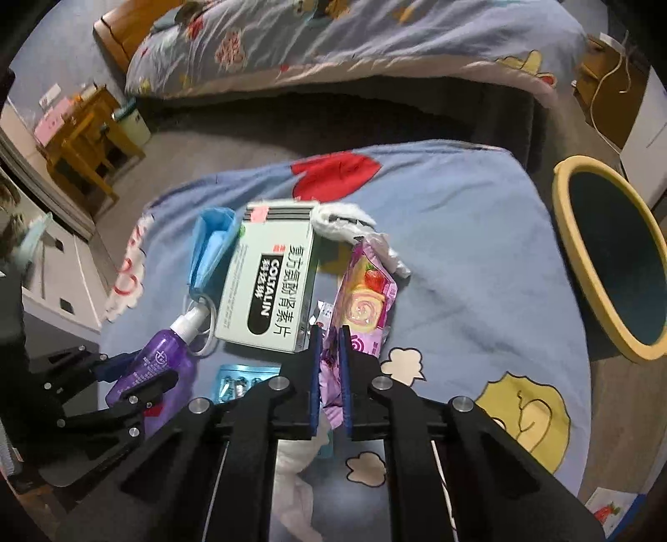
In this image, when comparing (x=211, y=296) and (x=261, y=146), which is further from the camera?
(x=261, y=146)

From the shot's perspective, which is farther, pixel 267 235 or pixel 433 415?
pixel 267 235

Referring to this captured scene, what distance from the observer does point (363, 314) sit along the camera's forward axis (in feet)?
0.521

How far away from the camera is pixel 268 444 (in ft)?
0.171

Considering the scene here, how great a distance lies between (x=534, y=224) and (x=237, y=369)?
0.291 meters

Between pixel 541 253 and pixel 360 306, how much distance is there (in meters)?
0.174

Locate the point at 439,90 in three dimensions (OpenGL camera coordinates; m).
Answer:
(0.198, 0.332, -0.348)

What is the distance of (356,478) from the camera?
13.5cm

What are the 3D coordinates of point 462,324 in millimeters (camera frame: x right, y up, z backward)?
(97, -38, -168)

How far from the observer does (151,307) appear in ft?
0.745

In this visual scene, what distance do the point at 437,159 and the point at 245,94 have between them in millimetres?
735

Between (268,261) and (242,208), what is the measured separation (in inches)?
3.56

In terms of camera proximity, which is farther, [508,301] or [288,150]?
[288,150]

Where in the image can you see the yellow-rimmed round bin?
[584, 271]

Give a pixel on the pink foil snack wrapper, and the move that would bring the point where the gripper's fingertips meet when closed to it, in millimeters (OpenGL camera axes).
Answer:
(367, 304), offset (22, 17, -31)

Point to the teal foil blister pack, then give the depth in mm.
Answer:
(238,382), 176 mm

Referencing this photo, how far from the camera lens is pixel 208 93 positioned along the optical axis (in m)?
0.677

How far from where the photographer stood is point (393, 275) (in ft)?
0.639

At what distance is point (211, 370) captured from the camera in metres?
0.190

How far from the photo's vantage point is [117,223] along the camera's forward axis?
735mm
